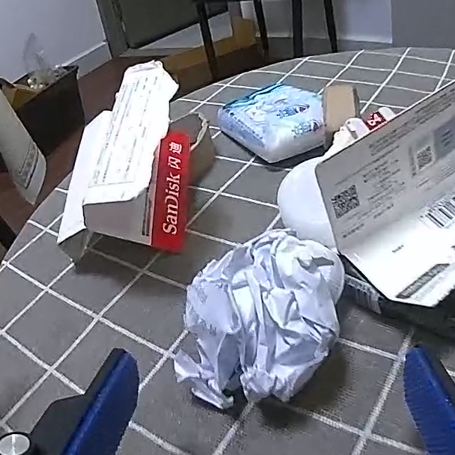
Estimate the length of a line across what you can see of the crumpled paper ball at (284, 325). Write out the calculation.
Real size ≈ 5.3 cm
Edges: (184, 305), (338, 337)
Size in the image = √((338 - 184)² + (337 - 305)²) = 157 px
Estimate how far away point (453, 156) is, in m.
0.183
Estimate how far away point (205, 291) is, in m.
0.148
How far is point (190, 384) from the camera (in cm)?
14.9
